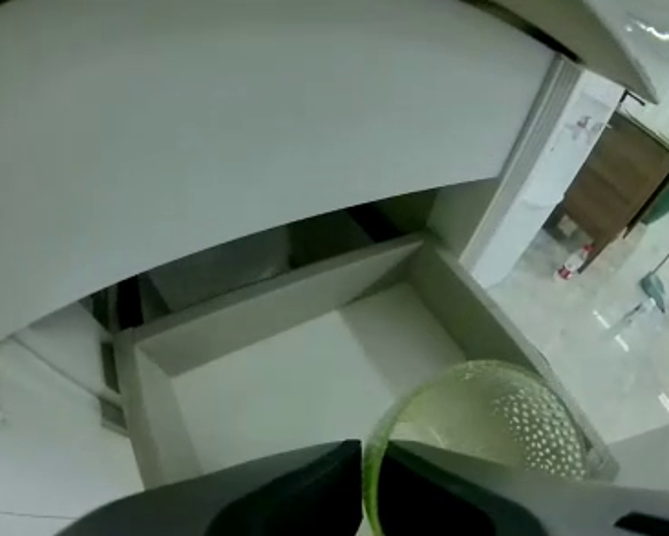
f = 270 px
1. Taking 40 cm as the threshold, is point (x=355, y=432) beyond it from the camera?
No
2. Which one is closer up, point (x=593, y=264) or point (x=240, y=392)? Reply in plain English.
The closer one is point (x=240, y=392).
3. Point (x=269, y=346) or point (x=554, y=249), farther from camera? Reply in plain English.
Farther: point (x=554, y=249)
